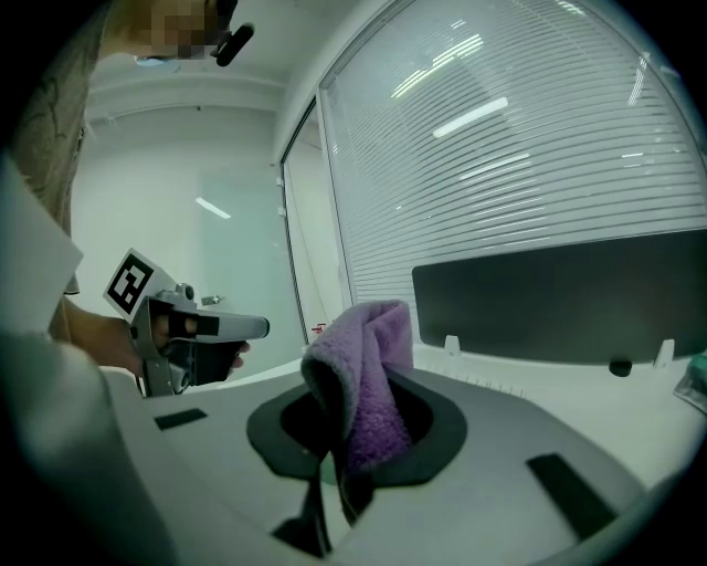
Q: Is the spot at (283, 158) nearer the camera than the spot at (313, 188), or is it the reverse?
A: spot at (283, 158)
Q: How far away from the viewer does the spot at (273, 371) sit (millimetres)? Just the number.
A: 470
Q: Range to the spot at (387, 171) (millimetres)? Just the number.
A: 539
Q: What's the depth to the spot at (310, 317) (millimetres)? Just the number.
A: 1839
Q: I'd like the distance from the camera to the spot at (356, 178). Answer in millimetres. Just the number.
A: 669
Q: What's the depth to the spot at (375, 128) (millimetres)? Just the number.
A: 537
